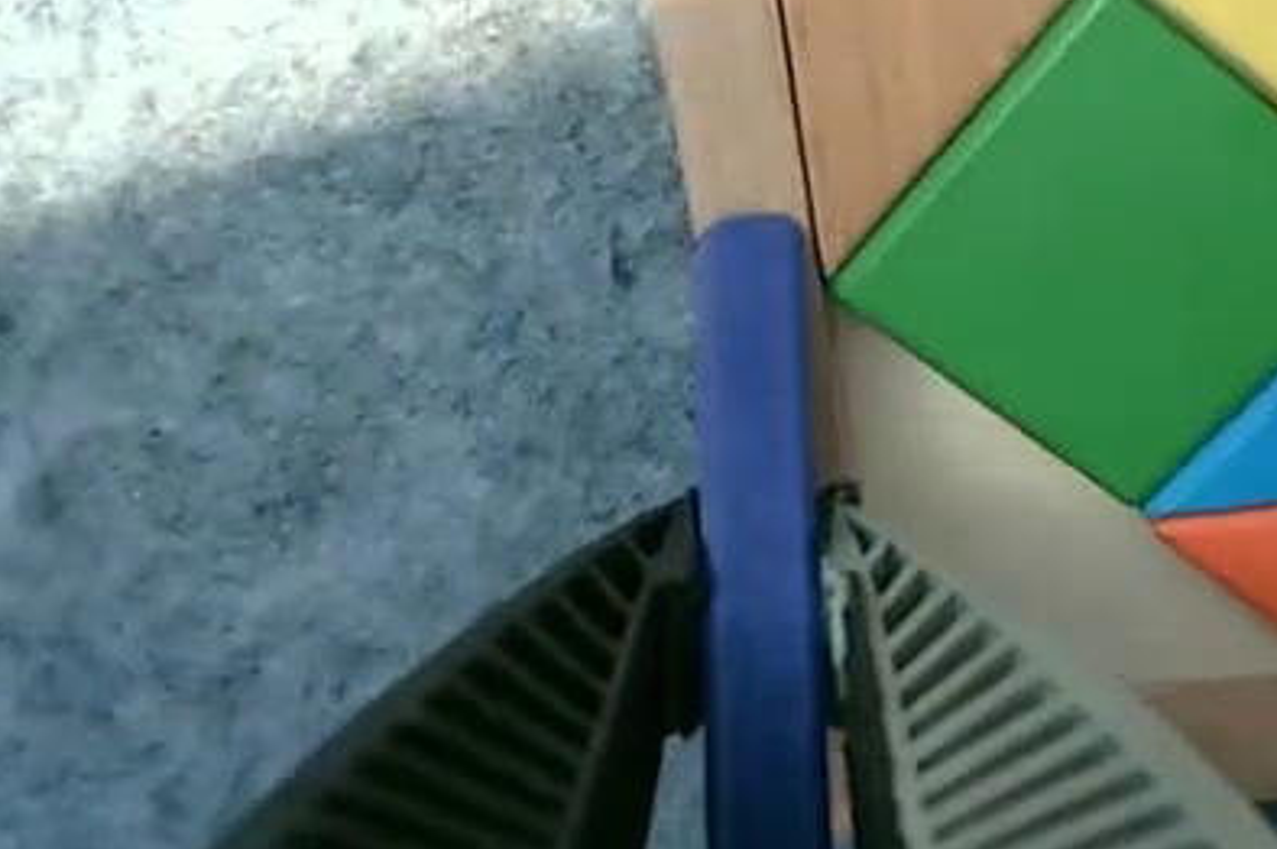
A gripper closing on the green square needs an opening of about thirty-five millimetres.
